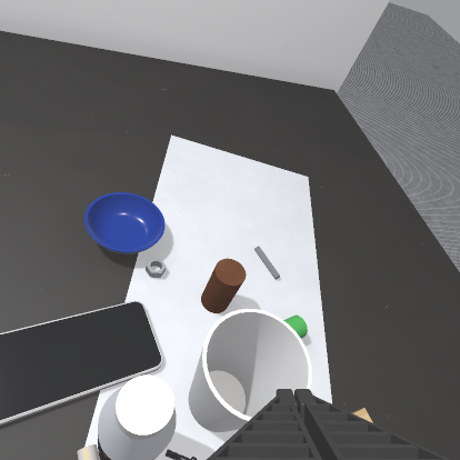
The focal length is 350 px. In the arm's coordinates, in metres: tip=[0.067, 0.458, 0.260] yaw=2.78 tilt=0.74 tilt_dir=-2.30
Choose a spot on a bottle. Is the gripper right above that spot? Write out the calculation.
Bottle: at (136, 420)
Going straight down, the gripper lands at: (197, 453)
Offset right in the picture ≈ -0.063 m
Offset up in the picture ≈ -0.005 m (as if seen from straight overhead; perspective puts the point's pixel above the landing spot)
Picture right, in the arm's axes = (cos(yaw), sin(yaw)) = (cos(2.78), sin(2.78)) = (-0.935, 0.354)
Picture up, in the arm's axes = (-sin(yaw), cos(yaw)) = (-0.354, -0.935)
Move = offset right × picture right + offset up × picture up = -0.063 × (-0.935, 0.354) + (-0.005) × (-0.354, -0.935) = (0.061, -0.018) m
Goal = tip + move = (0.067, 0.458) + (0.061, -0.018) = (0.128, 0.440) m
Distance to move = √(0.061² + (-0.018)²) = 0.064 m
Lined up (within 0.02 m)? 0.064 ≥ 0.02, so no
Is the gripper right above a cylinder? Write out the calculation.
Cylinder: at (222, 286)
Going straight down, the gripper lands at: (197, 453)
Offset right in the picture ≈ 0.004 m
Offset up in the picture ≈ 0.139 m
Picture right, in the arm's axes = (cos(yaw), sin(yaw)) = (cos(2.78), sin(2.78)) = (-0.935, 0.354)
Picture up, in the arm's axes = (-sin(yaw), cos(yaw)) = (-0.354, -0.935)
Move = offset right × picture right + offset up × picture up = 0.004 × (-0.935, 0.354) + 0.139 × (-0.354, -0.935) = (-0.053, -0.129) m
Goal = tip + move = (0.067, 0.458) + (-0.053, -0.129) = (0.014, 0.329) m
Distance to move = √((-0.053)² + (-0.129)²) = 0.139 m
Lined up (within 0.02 m)? 0.139 ≥ 0.02, so no
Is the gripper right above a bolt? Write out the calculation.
Bolt: at (182, 459)
Going straight down, the gripper lands at: (197, 453)
Offset right in the picture ≈ -0.014 m
Offset up in the picture ≈ -0.006 m
Picture right, in the arm's axes = (cos(yaw), sin(yaw)) = (cos(2.78), sin(2.78)) = (-0.935, 0.354)
Picture up, in the arm's axes = (-sin(yaw), cos(yaw)) = (-0.354, -0.935)
Move = offset right × picture right + offset up × picture up = -0.014 × (-0.935, 0.354) + (-0.006) × (-0.354, -0.935) = (0.015, 0.001) m
Goal = tip + move = (0.067, 0.458) + (0.015, 0.001) = (0.082, 0.459) m
Distance to move = √(0.015² + 0.001²) = 0.015 m
Lined up (within 0.02 m)? 0.015 < 0.02, so yes
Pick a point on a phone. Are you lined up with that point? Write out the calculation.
Phone: at (55, 362)
Going straight down, the gripper lands at: (197, 453)
Offset right in the picture ≈ -0.132 m
Offset up in the picture ≈ 0.063 m
Picture right, in the arm's axes = (cos(yaw), sin(yaw)) = (cos(2.78), sin(2.78)) = (-0.935, 0.354)
Picture up, in the arm's axes = (-sin(yaw), cos(yaw)) = (-0.354, -0.935)
Move = offset right × picture right + offset up × picture up = -0.132 × (-0.935, 0.354) + 0.063 × (-0.354, -0.935) = (0.101, -0.106) m
Goal = tip + move = (0.067, 0.458) + (0.101, -0.106) = (0.168, 0.352) m
Distance to move = √(0.101² + (-0.106)²) = 0.146 m
Lined up (within 0.02 m)? 0.146 ≥ 0.02, so no
